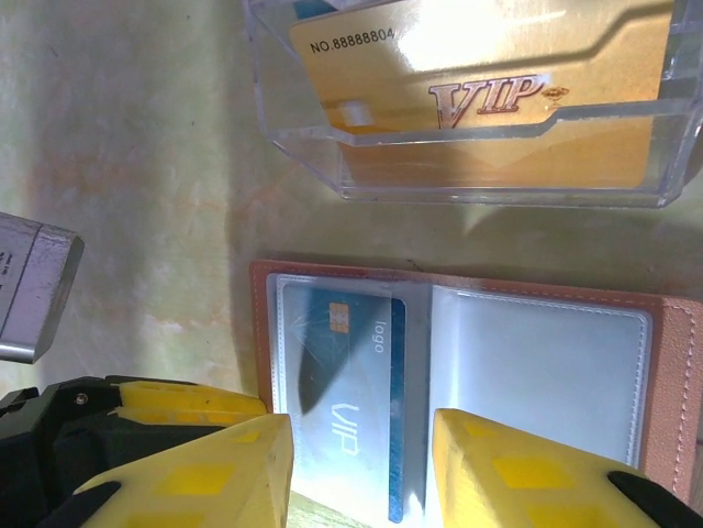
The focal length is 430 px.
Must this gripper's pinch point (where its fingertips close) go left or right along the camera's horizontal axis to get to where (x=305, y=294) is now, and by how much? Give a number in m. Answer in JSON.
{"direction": "left", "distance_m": 0.021}

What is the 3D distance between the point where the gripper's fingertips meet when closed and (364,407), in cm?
6.9

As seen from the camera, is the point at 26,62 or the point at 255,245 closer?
the point at 255,245

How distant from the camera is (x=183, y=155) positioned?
8.32 inches

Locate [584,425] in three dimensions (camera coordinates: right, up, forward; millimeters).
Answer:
(66, -46, 122)

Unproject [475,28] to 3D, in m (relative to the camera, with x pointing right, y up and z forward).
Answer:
(0.027, 0.053, 0.095)

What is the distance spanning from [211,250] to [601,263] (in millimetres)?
166

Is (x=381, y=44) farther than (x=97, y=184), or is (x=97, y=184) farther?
(x=97, y=184)

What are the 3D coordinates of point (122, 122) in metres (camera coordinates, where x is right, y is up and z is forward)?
(-0.128, 0.078, 0.234)

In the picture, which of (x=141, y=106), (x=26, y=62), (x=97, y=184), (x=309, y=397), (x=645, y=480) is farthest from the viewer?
(x=26, y=62)

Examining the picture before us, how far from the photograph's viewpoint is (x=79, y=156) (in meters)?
0.262

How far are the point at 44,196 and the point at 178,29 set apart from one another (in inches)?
6.72

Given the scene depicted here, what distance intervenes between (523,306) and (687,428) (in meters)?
0.050

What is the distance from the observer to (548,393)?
12.5 cm

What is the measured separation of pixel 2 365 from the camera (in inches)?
14.59

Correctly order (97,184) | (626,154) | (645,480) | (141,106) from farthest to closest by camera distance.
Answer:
1. (97,184)
2. (141,106)
3. (626,154)
4. (645,480)

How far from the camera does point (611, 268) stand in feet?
0.401

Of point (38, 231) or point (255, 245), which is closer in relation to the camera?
point (38, 231)

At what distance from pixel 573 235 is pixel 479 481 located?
0.291 feet

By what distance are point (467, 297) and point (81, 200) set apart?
0.823ft

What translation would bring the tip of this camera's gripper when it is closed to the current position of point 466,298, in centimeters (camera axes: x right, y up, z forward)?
(3.3, 2.6, 4.2)

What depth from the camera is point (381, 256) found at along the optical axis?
16.1cm

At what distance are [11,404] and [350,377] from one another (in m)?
0.132

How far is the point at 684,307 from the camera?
0.109 meters

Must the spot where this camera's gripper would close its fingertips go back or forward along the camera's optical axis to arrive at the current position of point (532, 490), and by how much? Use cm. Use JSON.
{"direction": "back", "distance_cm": 3.1}

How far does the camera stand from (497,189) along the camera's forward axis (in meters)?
0.136

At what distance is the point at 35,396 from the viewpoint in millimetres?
179
